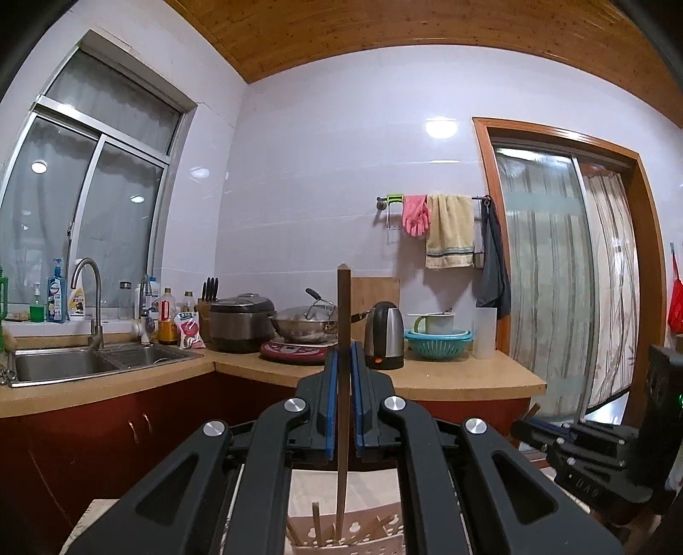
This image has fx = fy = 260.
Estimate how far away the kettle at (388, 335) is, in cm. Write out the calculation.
Real size ≈ 14.0 cm
Opposite edges: (364, 335), (403, 335)
Size in the image = 403 - 364 = 39 px
Depth = focal length * real size / size in the image = 260 * 14.0 / 39 = 93.3 cm
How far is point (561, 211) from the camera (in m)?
1.197
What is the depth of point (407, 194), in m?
1.283
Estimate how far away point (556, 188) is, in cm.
119.9
